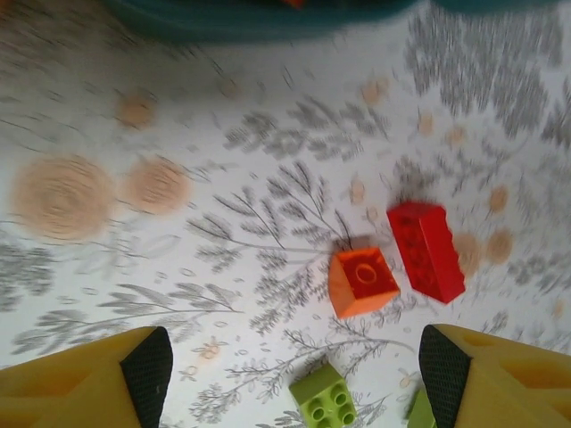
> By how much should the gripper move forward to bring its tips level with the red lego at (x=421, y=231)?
0.115 m.
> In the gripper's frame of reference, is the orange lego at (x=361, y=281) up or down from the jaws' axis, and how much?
0.053 m down.
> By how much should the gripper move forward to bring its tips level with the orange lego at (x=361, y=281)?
0.097 m.
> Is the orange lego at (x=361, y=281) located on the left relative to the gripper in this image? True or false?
False.
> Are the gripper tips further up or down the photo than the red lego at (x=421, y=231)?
Down.
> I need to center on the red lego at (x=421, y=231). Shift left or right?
Right.
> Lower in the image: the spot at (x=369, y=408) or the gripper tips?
The spot at (x=369, y=408).
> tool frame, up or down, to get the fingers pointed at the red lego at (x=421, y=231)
Down.
